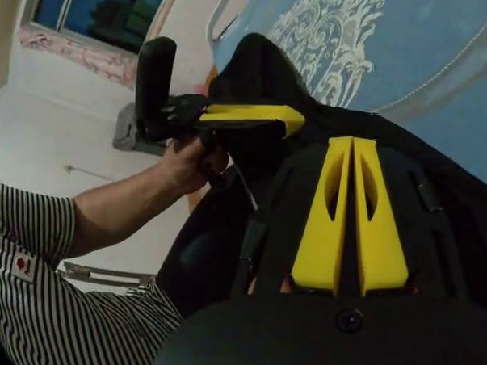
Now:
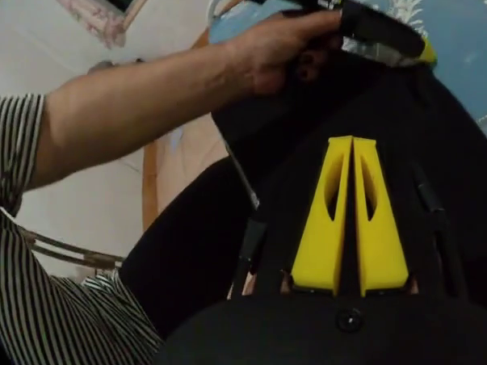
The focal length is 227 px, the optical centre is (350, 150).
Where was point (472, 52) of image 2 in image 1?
[428, 3]
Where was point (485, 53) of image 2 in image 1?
[442, 0]
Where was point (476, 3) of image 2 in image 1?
out of view
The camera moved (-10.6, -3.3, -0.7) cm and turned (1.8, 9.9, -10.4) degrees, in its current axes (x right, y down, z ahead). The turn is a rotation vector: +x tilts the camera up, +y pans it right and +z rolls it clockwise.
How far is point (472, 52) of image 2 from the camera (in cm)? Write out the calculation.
In image 1: (428, 3)
Lens distortion: too large to triangulate
Depth ≈ 34.9 cm
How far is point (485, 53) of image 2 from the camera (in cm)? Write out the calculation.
In image 1: (442, 0)
Lens distortion: too large to triangulate
Depth ≈ 33.6 cm
